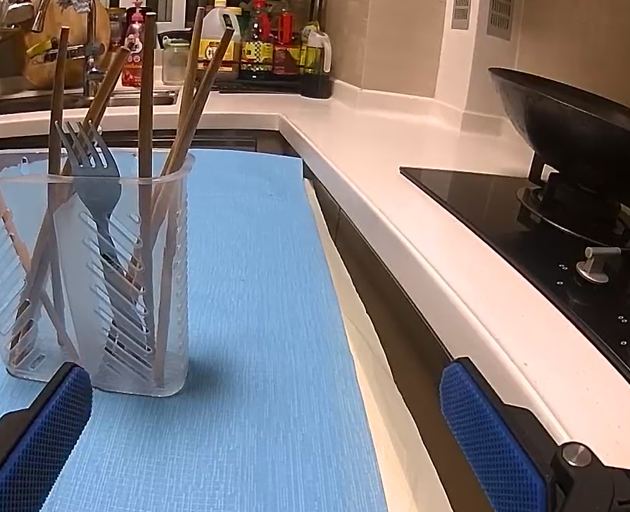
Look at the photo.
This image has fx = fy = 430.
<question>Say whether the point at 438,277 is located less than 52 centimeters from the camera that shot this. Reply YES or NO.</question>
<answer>YES</answer>
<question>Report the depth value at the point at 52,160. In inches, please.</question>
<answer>About 7.4 inches</answer>
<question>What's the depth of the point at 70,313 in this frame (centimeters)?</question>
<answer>About 23.6 centimeters</answer>
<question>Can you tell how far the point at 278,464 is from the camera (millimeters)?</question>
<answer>About 235 millimeters</answer>
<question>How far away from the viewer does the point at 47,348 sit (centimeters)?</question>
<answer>About 24.7 centimeters</answer>
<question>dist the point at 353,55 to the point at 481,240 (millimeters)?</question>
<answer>About 815 millimeters</answer>
